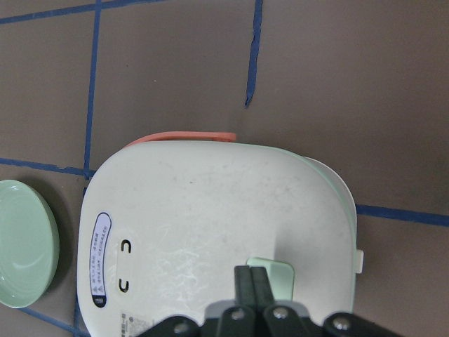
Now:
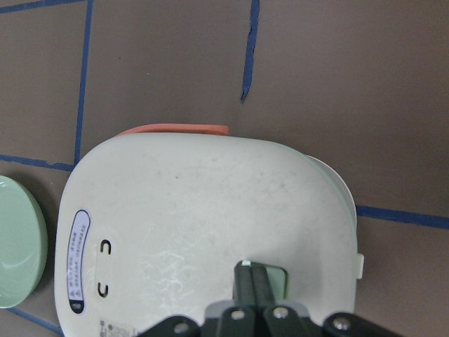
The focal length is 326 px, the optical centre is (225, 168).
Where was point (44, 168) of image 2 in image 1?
[55, 171]
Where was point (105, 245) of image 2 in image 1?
[125, 244]
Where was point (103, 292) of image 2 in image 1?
[124, 287]
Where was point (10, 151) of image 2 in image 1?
[21, 155]
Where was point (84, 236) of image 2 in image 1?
[106, 236]
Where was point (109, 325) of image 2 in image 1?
[130, 317]
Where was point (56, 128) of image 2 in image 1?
[66, 133]
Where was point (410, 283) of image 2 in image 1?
[407, 278]
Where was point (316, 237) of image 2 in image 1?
[318, 235]
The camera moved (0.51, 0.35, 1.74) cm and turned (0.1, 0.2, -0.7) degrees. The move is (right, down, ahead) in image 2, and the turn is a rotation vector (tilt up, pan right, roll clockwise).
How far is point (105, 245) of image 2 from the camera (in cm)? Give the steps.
Same point in image 1: (125, 244)
Lens distortion: small
Corrected for the turn = (125, 244) rotated by (-0.1, -0.2, 0.7) degrees = (123, 243)
Disparity in x = 123 - 105 = 18 px
Pixels from centre = 123 - 225 = -102 px
Depth = (focal length · move right - pixels from centre · move ahead) / disparity = (326 · 0.51 - (-102) · 1.74) / 18 = (166.26 - (-177.48)) / 18 = 343.74 / 18 = 19.1 cm
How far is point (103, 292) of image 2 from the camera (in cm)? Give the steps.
Same point in image 1: (124, 287)
Lens distortion: small
Corrected for the turn = (124, 287) rotated by (-0.1, -0.2, 0.7) degrees = (121, 287)
Disparity in x = 121 - 103 = 18 px
Pixels from centre = 121 - 225 = -104 px
Depth = (focal length · move right - pixels from centre · move ahead) / disparity = (326 · 0.51 - (-104) · 1.74) / 18 = (166.26 - (-180.96)) / 18 = 347.22 / 18 = 19.3 cm
